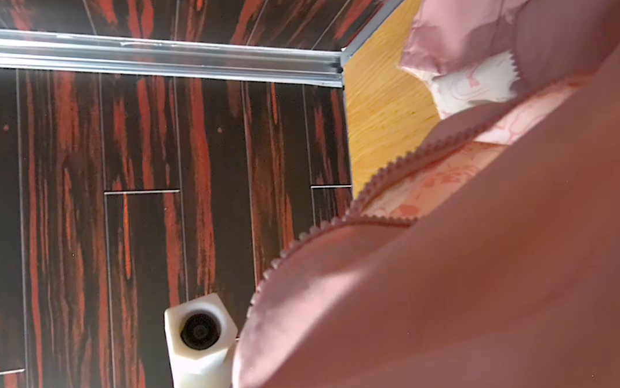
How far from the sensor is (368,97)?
57.8 cm

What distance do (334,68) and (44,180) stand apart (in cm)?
49.7

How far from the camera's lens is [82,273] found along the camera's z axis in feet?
1.735

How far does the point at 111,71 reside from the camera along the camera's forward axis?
58.5cm

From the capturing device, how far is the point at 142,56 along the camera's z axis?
23.14 inches

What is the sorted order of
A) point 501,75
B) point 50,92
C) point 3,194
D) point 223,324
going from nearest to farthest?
point 223,324, point 501,75, point 3,194, point 50,92

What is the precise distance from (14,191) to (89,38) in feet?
0.762

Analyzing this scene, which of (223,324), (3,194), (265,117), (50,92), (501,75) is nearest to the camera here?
(223,324)

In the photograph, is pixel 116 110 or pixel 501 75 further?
pixel 116 110

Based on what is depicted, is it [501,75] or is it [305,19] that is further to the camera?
[305,19]

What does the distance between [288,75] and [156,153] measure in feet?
0.842

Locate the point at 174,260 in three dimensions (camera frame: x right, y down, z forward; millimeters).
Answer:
(-213, 99, 583)

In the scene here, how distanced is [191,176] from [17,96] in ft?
0.883

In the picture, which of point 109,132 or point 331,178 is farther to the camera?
point 331,178

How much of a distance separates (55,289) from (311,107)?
497 millimetres

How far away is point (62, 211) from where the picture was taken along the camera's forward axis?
1.744 ft

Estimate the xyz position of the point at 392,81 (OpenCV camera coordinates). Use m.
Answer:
(0.102, -0.131, 0.522)

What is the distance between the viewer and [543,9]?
23.7 centimetres

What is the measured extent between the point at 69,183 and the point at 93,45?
0.193 meters

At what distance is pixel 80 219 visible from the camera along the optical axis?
540 mm

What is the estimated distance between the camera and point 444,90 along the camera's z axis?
366 millimetres

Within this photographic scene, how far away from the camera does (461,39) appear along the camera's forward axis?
415mm

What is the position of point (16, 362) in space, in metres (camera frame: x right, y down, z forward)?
(-0.408, 0.218, 0.481)
